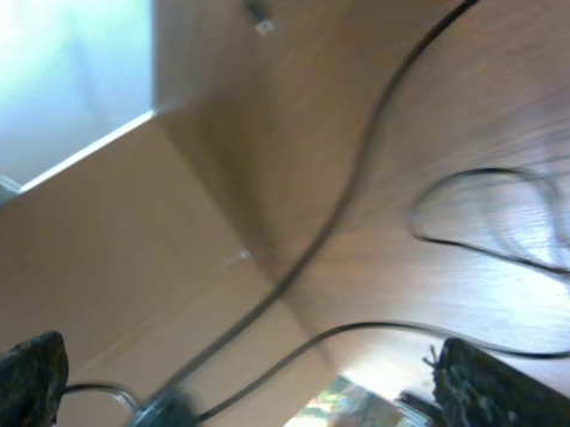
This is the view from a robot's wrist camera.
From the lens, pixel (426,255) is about 383 mm away.
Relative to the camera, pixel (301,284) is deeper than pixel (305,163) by 315 mm.
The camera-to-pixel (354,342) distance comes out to 725 mm.
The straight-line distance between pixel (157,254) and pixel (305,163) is 587 mm.
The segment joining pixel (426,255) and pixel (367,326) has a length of 274 mm.
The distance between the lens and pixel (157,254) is 918 mm.
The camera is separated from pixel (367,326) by 619 mm.
